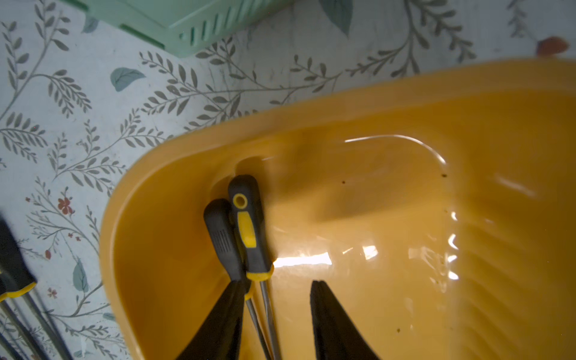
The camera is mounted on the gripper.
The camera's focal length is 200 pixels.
The black-and-yellow-handled steel file at pixel 243,189 lies ahead of the gripper tips, along the gripper axis, by 3cm.
To face the black-and-yellow-handled steel file at pixel 243,189 head-on, the hand should translate 2cm to the left and 3cm up.
From the wrist cam's viewpoint, getting the tool on the mint-green book organiser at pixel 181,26 means going up.
Along the gripper's pointing direction, the mint-green book organiser lies ahead of the fingertips by 4cm.
The side of the gripper that the mint-green book organiser is on is the left.
